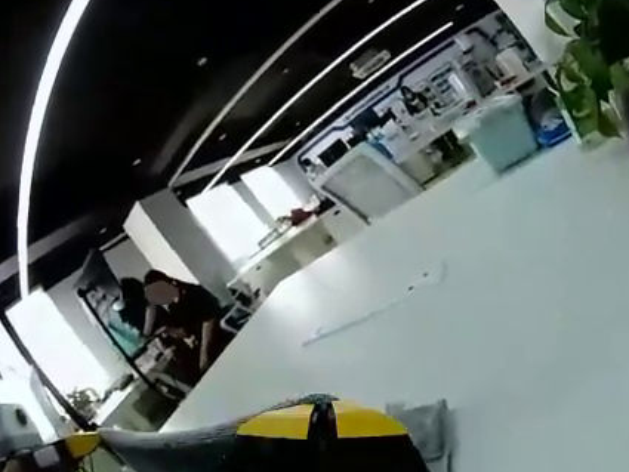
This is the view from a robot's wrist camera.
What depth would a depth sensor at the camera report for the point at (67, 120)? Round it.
1.9 m
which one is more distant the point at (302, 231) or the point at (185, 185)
the point at (185, 185)
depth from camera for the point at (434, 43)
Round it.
5.1 m
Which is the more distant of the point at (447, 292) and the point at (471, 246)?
the point at (471, 246)
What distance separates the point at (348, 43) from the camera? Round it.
4.3 m
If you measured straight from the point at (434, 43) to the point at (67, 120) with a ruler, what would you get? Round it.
6.2 m
